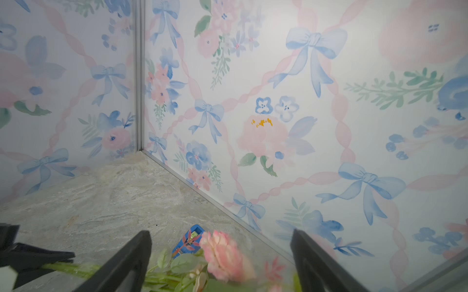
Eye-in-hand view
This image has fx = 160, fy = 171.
Prompt: What is the lateral distance, with direction, from the gripper tips to the bouquet?
Response: Left by 0.007m

Prompt: How far forward, along the gripper's axis, is the bouquet from the tips of the jaws?
1: 0.113m 2: 0.182m 3: 0.043m 4: 0.070m
Response: 3: 0.043m

Prompt: Determine, in the wrist camera frame, whether the TCP must shift up or down to point straight at the bouquet.
1: down 2: up
Response: 1: down

